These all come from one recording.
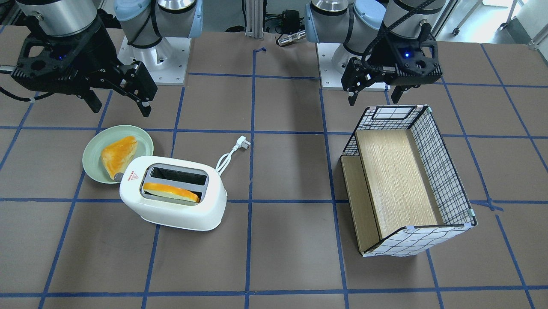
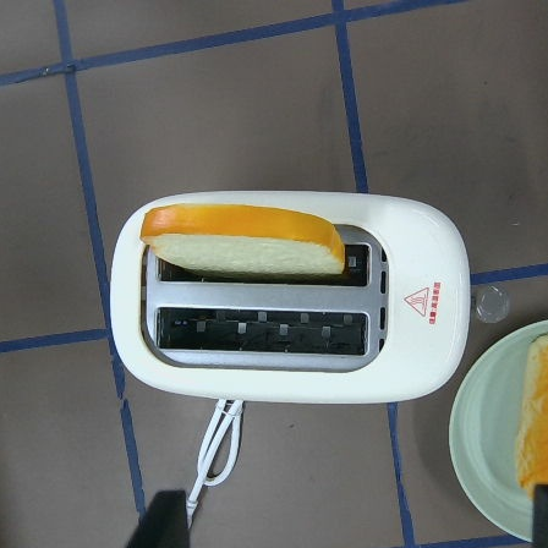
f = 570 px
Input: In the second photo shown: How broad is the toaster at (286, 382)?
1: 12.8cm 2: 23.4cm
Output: 1
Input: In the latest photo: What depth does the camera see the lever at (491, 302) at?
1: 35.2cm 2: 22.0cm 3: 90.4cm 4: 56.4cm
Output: 1
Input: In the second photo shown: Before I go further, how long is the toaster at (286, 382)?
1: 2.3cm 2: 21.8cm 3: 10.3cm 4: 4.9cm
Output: 2
